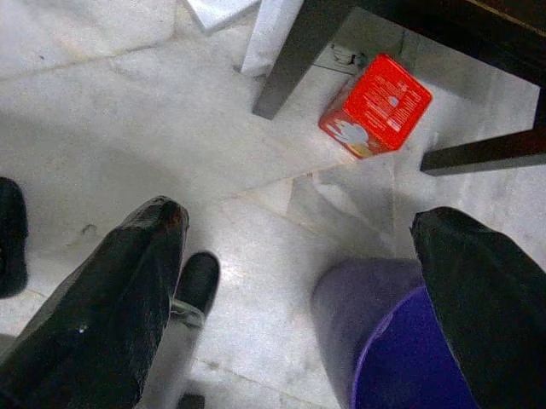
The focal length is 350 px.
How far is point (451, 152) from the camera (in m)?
0.59
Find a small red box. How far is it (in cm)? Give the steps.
Position in the image: (372, 115)
Endpoints: (347, 148), (407, 72)
Apparent size = sqrt((407 - 347)**2 + (148 - 72)**2) = 97 px
True size ~ 15.5 cm
Distance from the camera = focal length * true size / apparent size = 350 * 15.5 / 97 = 55.9 cm
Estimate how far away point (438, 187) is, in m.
0.69
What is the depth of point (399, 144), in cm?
52.9
